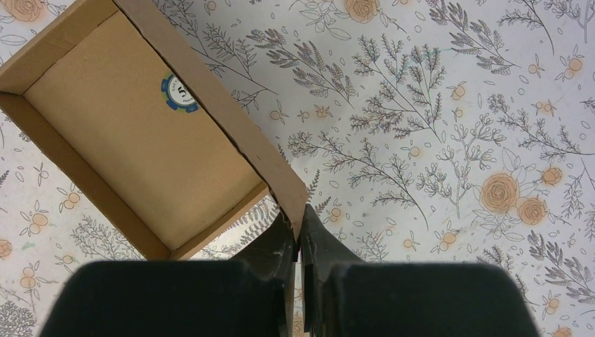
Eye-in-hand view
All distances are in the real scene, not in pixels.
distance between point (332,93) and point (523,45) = 7.3 inches
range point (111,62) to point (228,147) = 4.7 inches
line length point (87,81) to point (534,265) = 18.0 inches
